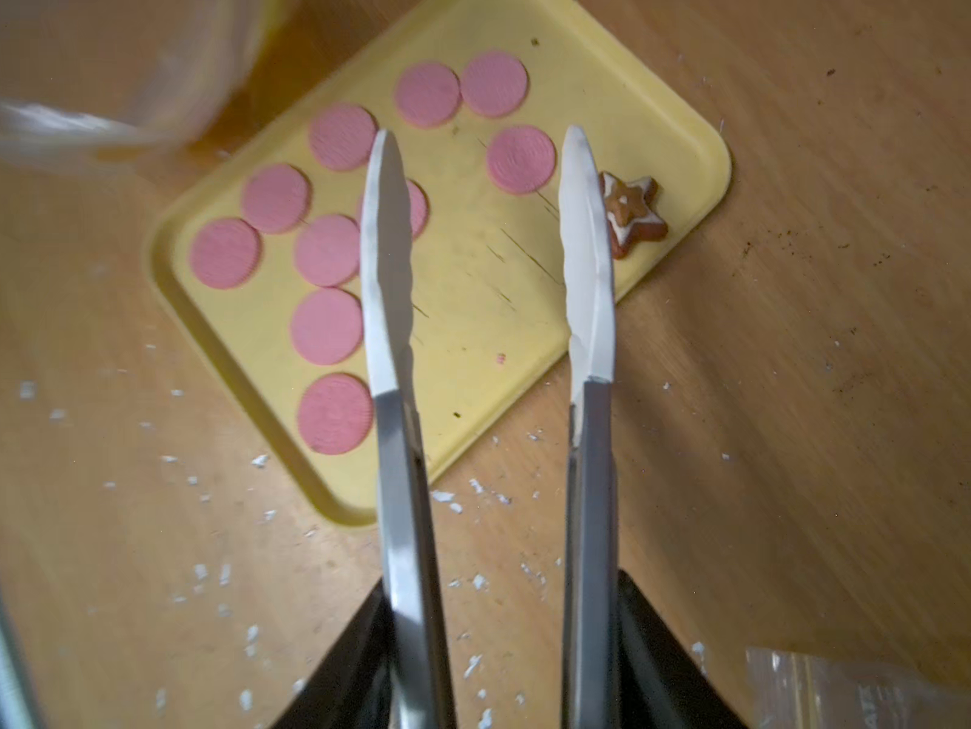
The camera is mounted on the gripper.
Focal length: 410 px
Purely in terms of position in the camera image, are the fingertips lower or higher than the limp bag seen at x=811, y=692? Higher
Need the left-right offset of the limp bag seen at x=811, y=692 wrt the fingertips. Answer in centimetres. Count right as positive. +15.4
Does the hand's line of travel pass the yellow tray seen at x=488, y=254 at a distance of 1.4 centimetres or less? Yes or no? No
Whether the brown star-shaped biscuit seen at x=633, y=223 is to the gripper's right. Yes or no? Yes
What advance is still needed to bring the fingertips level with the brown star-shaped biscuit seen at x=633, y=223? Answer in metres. 0.180
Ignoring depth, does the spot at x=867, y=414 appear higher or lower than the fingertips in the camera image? Higher
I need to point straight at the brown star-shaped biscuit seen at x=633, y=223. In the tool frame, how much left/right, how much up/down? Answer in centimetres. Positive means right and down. [+7.8, -4.9]
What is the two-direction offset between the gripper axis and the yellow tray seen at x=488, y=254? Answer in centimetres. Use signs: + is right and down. [-0.5, -3.1]
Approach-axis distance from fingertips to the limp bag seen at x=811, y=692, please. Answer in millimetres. 49
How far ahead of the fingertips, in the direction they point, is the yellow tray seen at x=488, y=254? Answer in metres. 0.185
